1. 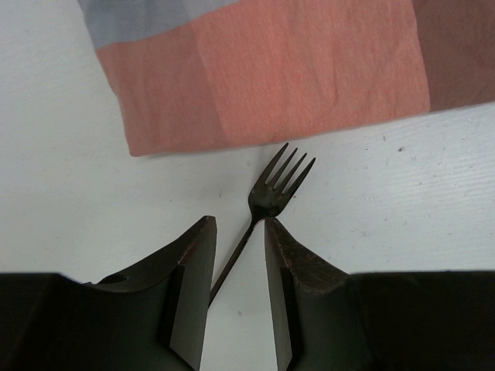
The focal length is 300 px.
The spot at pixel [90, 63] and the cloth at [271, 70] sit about 113 mm from each other.
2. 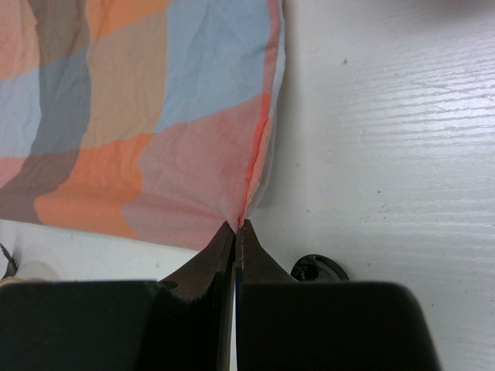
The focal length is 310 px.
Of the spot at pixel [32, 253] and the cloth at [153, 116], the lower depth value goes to the cloth at [153, 116].
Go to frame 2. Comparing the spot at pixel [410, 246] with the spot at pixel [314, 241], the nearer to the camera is the spot at pixel [410, 246].
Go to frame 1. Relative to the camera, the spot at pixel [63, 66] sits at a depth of 189 mm.
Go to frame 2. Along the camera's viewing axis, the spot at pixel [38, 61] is 342 mm out.
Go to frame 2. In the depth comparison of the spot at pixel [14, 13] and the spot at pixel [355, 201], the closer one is the spot at pixel [355, 201].
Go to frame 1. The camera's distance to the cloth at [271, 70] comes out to 158 mm.
